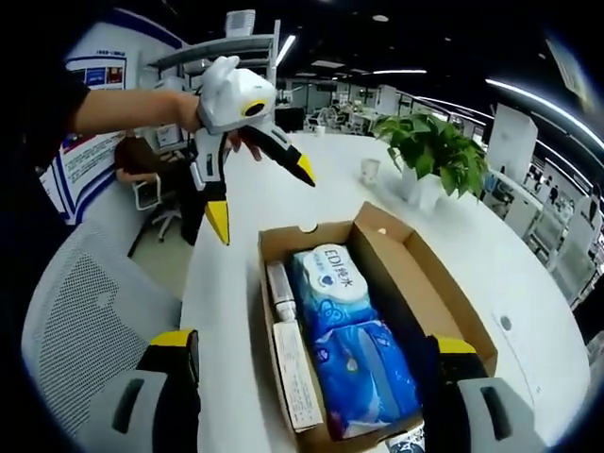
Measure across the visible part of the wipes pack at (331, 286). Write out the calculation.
True size ≈ 8.8 cm
Edge pixels: (300, 297), (362, 277)
Size in the image = √((362 - 300)² + (297 - 277)²) = 65 px
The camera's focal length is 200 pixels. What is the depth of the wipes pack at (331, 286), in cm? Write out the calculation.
Distance from the camera = focal length × true size / size in the image = 200 × 8.8 / 65 = 27.1 cm
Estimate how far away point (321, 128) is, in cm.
129.8
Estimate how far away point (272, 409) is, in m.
0.17
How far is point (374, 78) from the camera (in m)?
4.53
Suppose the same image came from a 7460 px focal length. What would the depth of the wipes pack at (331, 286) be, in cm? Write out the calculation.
Distance from the camera = focal length × true size / size in the image = 7460 × 8.8 / 65 = 1010.0 cm
